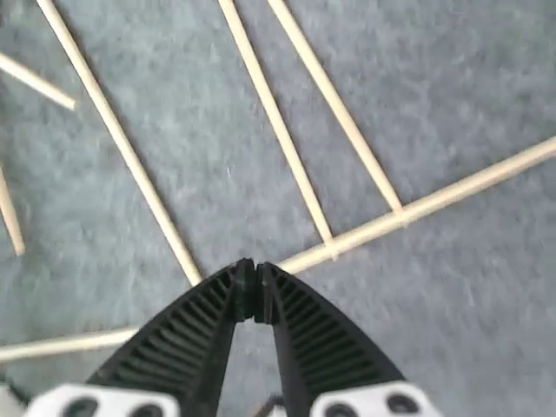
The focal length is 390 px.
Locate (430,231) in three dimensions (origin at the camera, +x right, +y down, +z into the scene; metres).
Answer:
(0.075, 0.012, 0.204)

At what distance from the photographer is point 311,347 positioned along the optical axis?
9.2 centimetres

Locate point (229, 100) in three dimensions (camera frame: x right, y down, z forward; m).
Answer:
(-0.028, -0.053, 0.190)

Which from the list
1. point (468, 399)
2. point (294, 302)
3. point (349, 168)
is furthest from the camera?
point (468, 399)

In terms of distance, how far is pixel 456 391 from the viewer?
0.755 feet

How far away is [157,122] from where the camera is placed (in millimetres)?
193

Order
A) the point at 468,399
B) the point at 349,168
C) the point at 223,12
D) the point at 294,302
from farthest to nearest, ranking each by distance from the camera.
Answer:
1. the point at 468,399
2. the point at 349,168
3. the point at 223,12
4. the point at 294,302

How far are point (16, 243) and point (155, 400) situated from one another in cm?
18.8

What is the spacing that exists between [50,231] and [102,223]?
0.095 ft

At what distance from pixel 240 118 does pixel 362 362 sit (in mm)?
136

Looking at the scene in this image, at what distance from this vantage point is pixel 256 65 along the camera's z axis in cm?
18.2

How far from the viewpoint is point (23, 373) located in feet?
0.782

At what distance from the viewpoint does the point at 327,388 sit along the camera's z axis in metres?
0.080

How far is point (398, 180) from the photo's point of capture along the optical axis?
198mm

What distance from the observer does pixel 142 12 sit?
0.588 feet

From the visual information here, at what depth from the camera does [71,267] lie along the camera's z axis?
21.6 centimetres

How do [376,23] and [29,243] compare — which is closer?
[376,23]

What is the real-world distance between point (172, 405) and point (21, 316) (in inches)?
8.12

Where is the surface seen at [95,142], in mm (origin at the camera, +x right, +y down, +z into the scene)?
(-96, -33, 197)

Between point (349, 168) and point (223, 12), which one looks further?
point (349, 168)

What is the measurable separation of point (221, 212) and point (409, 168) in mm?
98

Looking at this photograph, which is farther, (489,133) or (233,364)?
(233,364)

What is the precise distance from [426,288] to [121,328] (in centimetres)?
17.3
